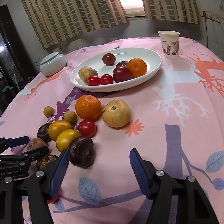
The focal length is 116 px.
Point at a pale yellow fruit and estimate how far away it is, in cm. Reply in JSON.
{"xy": [116, 113], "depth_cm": 16.7}
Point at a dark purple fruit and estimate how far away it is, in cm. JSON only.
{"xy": [82, 151], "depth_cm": 14.2}
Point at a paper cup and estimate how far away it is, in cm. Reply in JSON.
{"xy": [169, 43], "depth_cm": 24.1}
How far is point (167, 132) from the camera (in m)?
0.147
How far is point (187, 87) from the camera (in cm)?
18.0
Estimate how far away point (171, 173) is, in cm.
11.2
